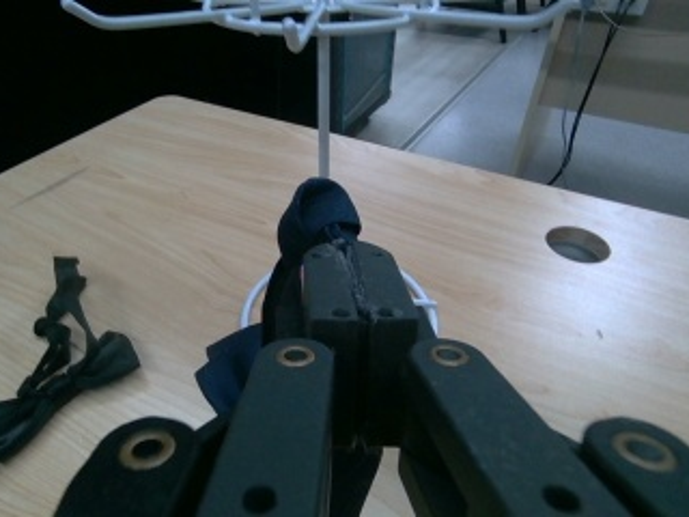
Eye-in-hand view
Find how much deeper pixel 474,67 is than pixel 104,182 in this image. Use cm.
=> 214.3 cm
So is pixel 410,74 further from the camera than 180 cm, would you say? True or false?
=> true
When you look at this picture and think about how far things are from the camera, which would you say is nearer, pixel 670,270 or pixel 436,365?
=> pixel 436,365
